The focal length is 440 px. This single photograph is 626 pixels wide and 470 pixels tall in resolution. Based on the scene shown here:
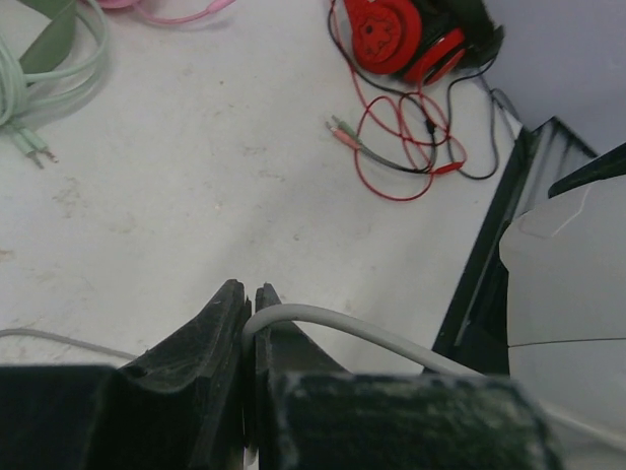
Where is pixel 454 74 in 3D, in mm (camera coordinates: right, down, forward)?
(199, -229, 653)

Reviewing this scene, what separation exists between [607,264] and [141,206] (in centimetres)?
33.0

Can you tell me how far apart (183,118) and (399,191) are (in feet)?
0.827

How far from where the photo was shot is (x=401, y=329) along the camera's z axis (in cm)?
44.6

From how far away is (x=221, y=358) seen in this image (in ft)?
0.277

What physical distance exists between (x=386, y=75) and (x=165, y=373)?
1.879ft

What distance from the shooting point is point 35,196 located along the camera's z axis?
13.00 inches

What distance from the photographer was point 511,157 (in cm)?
64.8

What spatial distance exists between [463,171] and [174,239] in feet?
1.257

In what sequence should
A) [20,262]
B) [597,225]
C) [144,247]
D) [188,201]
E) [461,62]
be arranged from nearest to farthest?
[597,225]
[20,262]
[144,247]
[188,201]
[461,62]

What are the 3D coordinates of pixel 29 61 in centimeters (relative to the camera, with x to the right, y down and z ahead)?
(-22.0, -13.5, 31.8)

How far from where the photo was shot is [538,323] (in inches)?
5.80

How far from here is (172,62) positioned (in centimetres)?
44.2

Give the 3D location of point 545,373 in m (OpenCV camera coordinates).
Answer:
(0.070, 0.042, 0.140)

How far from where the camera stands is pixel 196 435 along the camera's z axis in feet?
0.191

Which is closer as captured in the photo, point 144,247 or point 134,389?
point 134,389

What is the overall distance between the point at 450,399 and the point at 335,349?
381 millimetres

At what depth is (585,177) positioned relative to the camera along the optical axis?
205mm

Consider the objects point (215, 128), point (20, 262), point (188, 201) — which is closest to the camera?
point (20, 262)

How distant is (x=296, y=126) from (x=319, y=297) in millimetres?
193

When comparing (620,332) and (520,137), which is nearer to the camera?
(620,332)

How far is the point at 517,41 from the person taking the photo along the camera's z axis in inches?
26.49

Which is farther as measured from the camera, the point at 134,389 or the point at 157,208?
the point at 157,208
